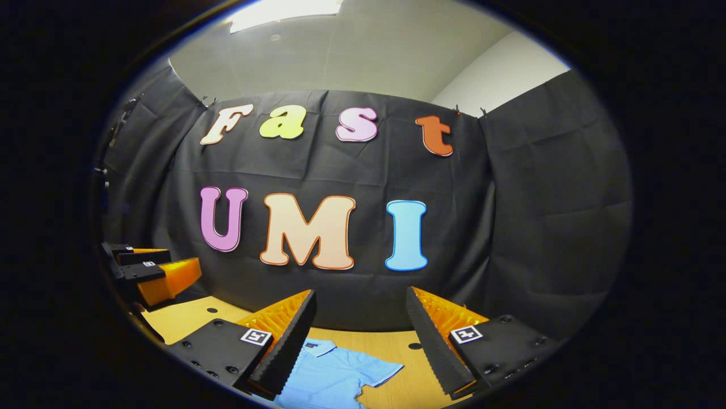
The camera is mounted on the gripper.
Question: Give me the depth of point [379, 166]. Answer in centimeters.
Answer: approx. 76.2 centimeters

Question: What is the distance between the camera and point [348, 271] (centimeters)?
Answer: approx. 61.6 centimeters

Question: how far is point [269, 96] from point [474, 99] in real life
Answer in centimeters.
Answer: approx. 185.7 centimeters

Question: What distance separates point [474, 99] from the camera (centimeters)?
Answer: approx. 128.1 centimeters

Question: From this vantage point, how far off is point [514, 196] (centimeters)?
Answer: approx. 66.3 centimeters

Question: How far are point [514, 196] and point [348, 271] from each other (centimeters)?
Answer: approx. 85.9 centimeters

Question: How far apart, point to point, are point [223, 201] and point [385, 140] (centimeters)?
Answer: approx. 78.7 centimeters

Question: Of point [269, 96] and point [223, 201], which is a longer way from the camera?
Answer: point [269, 96]

